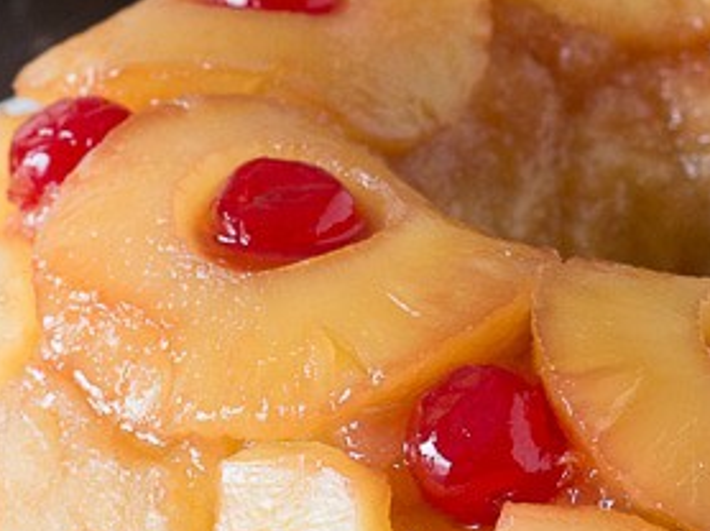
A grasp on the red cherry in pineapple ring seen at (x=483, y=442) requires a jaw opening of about 0.9 inches.
